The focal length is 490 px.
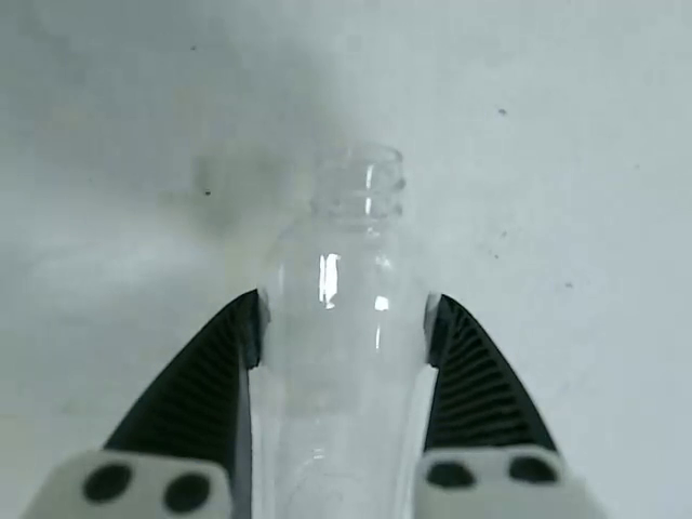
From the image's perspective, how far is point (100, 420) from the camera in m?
0.156

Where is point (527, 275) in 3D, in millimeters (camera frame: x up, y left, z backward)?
(-5, -56, -161)

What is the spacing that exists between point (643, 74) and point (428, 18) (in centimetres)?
6.8

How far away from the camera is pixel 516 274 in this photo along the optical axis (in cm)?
16.1

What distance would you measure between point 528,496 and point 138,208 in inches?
4.79

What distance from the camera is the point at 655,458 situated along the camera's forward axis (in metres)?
0.200

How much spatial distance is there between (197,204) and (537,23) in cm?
10.9

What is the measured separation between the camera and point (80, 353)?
14.7cm

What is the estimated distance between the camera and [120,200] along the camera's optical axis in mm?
139

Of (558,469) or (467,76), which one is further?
(467,76)

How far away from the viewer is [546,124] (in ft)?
0.475

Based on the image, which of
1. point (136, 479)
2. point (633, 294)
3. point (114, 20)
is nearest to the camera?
point (136, 479)

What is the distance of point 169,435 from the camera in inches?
3.36

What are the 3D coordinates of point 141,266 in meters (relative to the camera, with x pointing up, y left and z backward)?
(-0.002, 0.063, -0.144)

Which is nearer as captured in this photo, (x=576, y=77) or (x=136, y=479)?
(x=136, y=479)

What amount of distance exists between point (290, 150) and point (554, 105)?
0.256 ft

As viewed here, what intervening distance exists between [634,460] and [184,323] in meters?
0.184

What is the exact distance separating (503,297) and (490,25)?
8.4 cm

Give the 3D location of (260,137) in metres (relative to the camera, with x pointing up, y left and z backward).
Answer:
(0.034, 0.027, -0.136)

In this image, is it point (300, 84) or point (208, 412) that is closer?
point (208, 412)

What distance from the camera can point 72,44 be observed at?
0.407 ft

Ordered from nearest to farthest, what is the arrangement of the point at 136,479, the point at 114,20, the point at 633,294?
1. the point at 136,479
2. the point at 114,20
3. the point at 633,294

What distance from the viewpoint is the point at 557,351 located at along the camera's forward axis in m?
0.176
